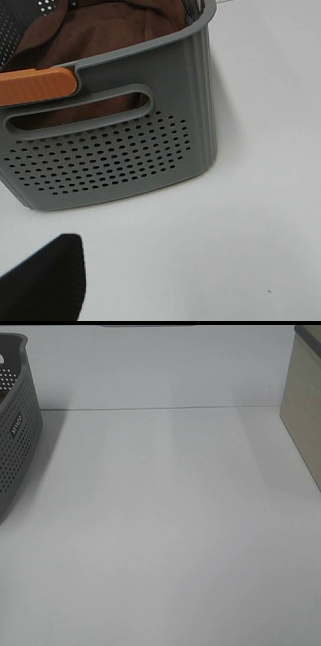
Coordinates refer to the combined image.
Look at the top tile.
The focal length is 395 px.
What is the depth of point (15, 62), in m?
0.41
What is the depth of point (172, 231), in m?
0.41
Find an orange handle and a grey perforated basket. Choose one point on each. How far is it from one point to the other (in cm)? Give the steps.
Orange handle: pixel (14, 86), depth ≈ 28.6 cm
Grey perforated basket: pixel (106, 154), depth ≈ 37.2 cm
Offset across the image ≈ 6.4 cm
Depth offset = 37.2 - 28.6 = 8.6 cm
Distance = √(offset across the image² + depth offset²) = √(6.4² + 8.6²) = 10.7 cm
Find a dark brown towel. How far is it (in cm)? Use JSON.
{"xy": [106, 25], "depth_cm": 45.2}
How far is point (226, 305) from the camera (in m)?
0.36
